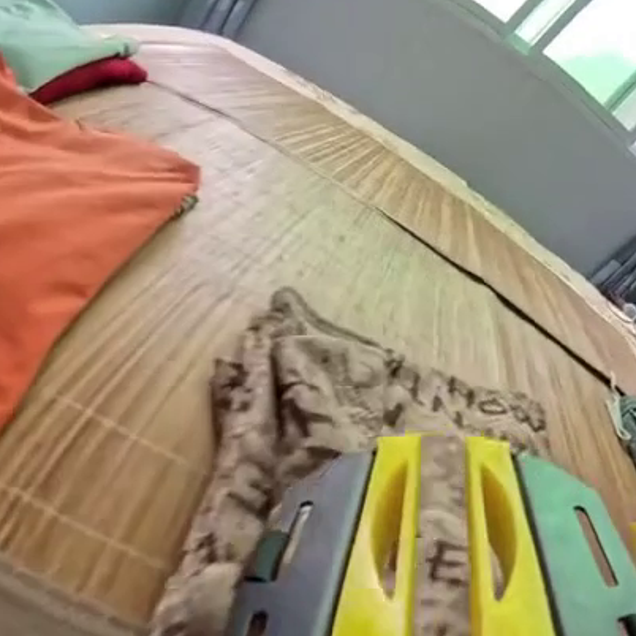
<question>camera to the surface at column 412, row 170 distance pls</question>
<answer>1563 millimeters</answer>
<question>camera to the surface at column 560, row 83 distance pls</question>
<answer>2269 millimeters</answer>
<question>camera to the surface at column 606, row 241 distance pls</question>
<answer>2566 millimeters</answer>
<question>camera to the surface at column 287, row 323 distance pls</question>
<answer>427 millimeters</answer>
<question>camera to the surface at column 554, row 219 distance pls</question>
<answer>2587 millimeters</answer>
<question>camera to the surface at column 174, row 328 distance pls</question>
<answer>425 millimeters</answer>
